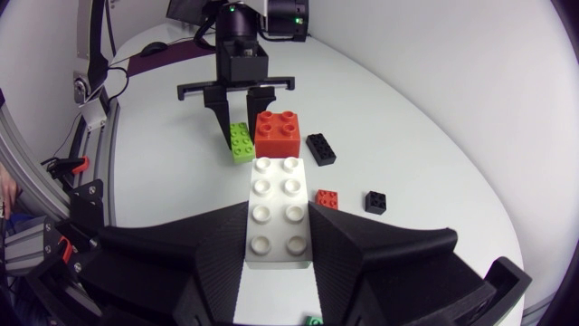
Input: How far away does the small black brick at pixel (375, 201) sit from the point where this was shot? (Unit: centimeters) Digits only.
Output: 30.2
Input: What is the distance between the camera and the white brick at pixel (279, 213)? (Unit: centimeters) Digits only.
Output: 10.6
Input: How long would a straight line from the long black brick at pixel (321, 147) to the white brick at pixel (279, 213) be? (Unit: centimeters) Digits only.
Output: 27.5
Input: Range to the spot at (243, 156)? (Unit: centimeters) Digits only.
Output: 28.4
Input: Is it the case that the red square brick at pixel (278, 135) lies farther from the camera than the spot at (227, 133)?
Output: no
